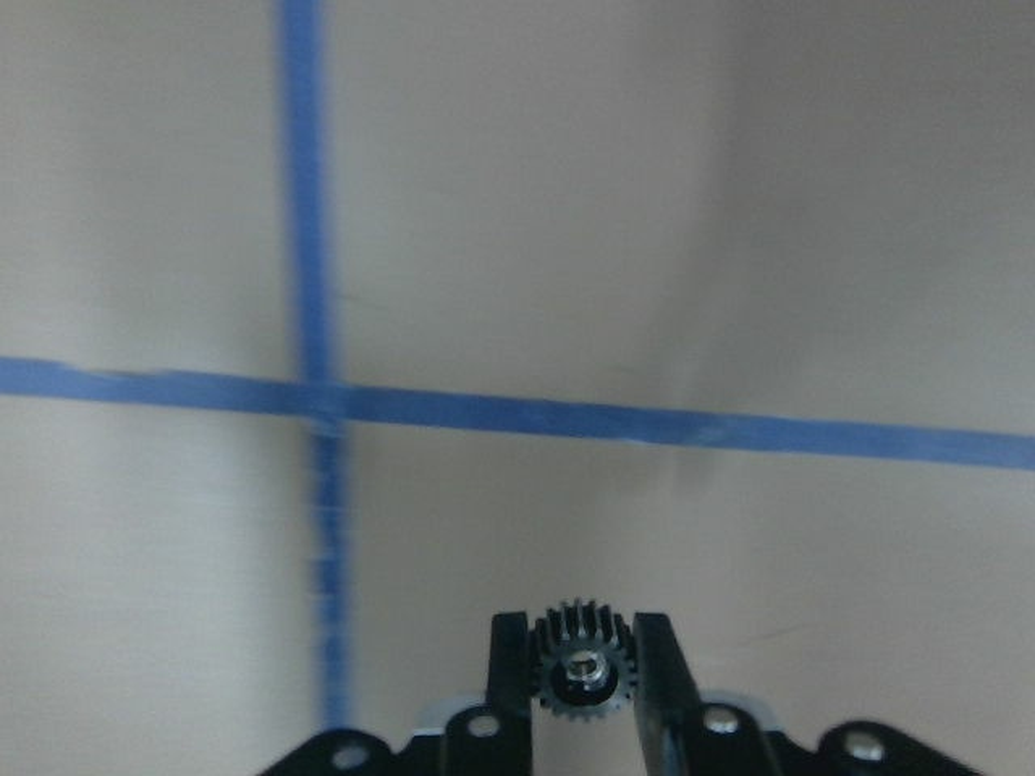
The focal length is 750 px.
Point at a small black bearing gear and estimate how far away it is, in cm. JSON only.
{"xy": [584, 647], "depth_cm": 14.2}
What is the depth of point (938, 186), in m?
0.188
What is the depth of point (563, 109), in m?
0.180
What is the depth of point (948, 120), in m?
0.183
